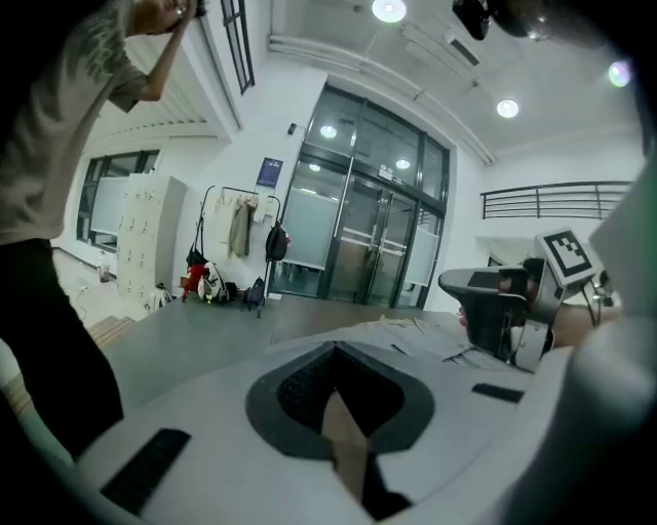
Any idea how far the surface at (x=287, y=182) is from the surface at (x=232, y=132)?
1.18 m
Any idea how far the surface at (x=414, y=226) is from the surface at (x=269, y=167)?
2.90 m
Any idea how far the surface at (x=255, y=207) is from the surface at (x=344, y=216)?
1.49 m
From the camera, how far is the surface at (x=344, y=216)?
2.66 m
